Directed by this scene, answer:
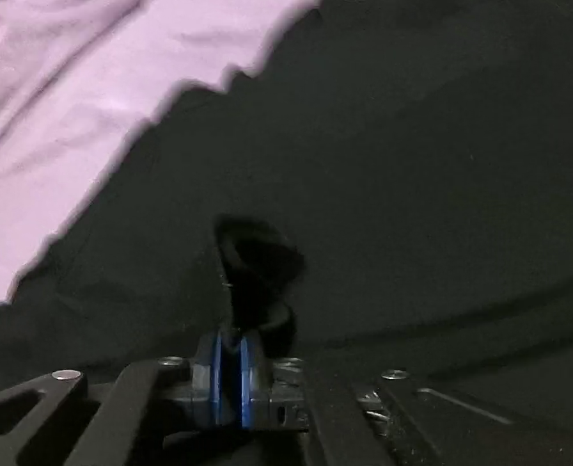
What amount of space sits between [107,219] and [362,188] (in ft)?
0.616

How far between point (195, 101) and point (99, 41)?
0.386m

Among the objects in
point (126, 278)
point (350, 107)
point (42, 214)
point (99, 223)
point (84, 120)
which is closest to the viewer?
point (350, 107)

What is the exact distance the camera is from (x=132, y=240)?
0.276 metres

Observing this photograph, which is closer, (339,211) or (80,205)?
(339,211)

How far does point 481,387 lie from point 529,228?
5.5 cm

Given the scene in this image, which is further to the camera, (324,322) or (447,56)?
(447,56)

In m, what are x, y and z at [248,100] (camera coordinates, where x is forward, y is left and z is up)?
(0.278, 0.022, 0.080)

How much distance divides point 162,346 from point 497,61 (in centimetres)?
19.7

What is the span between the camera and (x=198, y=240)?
24.0 cm

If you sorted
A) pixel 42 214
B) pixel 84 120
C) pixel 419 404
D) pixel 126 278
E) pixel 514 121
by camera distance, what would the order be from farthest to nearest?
pixel 84 120, pixel 42 214, pixel 126 278, pixel 514 121, pixel 419 404

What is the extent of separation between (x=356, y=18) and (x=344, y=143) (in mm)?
94

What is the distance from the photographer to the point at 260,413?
0.095 m

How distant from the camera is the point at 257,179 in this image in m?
0.238

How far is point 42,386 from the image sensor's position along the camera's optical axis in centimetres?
7.8

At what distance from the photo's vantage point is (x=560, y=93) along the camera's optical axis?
0.164 metres

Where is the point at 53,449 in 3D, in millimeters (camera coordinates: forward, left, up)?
(64, 37, -35)

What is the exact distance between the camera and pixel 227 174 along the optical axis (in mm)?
254

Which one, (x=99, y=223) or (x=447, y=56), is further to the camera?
(x=99, y=223)

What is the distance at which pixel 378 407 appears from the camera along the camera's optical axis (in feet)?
0.274

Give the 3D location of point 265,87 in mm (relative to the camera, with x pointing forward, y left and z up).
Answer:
(274, 11, 86)

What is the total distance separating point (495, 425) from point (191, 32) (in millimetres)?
421

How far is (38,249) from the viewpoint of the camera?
37.4 cm
